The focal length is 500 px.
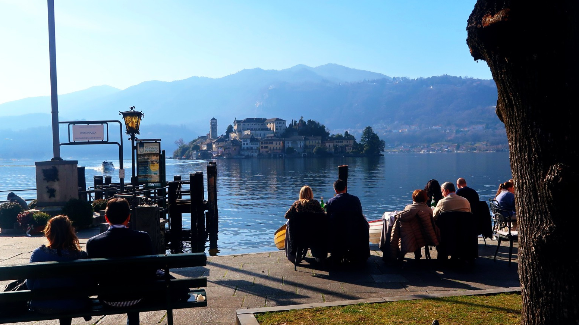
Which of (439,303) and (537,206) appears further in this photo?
(439,303)

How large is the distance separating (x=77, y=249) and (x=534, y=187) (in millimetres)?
3755

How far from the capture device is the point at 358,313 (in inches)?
200

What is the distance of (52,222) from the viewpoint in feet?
14.4

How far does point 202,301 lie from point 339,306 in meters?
1.72

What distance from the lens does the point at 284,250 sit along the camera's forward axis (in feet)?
33.1

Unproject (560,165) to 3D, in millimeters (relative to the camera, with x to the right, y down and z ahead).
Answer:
(1687, 17, 3079)

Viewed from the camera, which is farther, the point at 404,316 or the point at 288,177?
the point at 288,177

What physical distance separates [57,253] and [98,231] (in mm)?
10600

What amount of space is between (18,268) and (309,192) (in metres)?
4.93

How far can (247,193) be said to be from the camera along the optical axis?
54.4m

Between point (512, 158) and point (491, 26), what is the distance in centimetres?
88

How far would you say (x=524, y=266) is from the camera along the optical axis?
10.9 ft

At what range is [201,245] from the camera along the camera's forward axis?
17318 millimetres

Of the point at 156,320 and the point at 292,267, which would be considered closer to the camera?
the point at 156,320

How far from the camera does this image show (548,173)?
10.3 feet

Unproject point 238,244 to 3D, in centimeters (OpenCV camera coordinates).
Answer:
(-232, 371, 2260)

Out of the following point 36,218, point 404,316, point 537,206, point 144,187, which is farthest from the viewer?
point 144,187

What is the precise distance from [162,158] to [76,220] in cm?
1219

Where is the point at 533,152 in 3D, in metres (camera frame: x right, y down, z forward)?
(1.57, -0.06, 3.19)

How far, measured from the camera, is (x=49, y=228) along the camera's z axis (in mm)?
4357

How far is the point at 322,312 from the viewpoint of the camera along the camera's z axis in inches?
205

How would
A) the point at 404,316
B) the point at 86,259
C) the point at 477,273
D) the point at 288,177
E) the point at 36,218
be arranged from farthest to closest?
the point at 288,177 > the point at 36,218 > the point at 477,273 > the point at 404,316 > the point at 86,259
